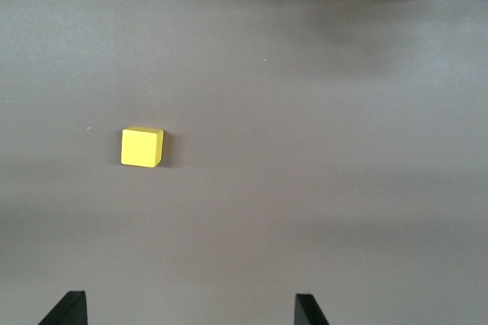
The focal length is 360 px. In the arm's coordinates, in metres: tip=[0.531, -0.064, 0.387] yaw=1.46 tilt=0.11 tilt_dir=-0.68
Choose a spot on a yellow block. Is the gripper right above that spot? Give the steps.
Yellow block: pixel (142, 146)
Going straight down, the gripper lands at: (223, 159)
Offset right in the picture ≈ -0.111 m
Offset up in the picture ≈ 0.027 m
Picture right, in the arm's axes = (cos(yaw), sin(yaw)) = (cos(1.46), sin(1.46)) = (0.111, 0.994)
Picture up, in the arm's axes = (-sin(yaw), cos(yaw)) = (-0.994, 0.111)
Move = offset right * picture right + offset up * picture up = -0.111 * (0.111, 0.994) + 0.027 * (-0.994, 0.111) = (-0.039, -0.107) m
New position = tip + move = (0.531, -0.064) + (-0.039, -0.107) = (0.492, -0.171) m
Distance to move = sqrt((-0.039)^2 + (-0.107)^2) = 0.114 m
Lined up (within 0.02 m)? 0.114 >= 0.02, so no
